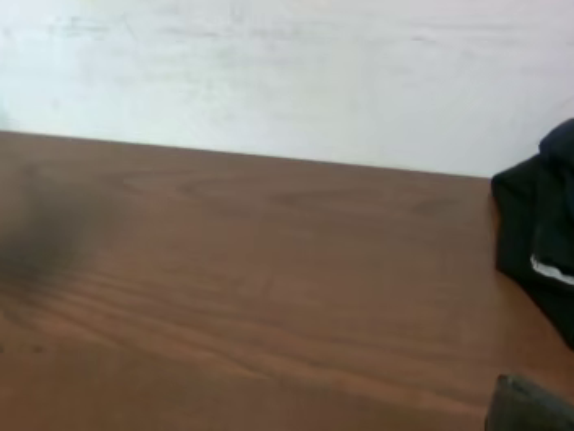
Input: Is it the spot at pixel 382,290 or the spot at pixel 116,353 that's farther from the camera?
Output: spot at pixel 382,290
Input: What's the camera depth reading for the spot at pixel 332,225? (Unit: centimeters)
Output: 50.2
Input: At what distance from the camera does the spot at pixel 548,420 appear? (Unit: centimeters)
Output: 8.2
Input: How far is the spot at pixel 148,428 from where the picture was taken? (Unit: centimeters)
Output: 28.9
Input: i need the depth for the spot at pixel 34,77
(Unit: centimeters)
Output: 66.1
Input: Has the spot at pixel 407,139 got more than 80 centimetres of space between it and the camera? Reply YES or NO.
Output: NO.
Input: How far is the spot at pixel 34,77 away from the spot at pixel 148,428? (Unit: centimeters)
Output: 54.2
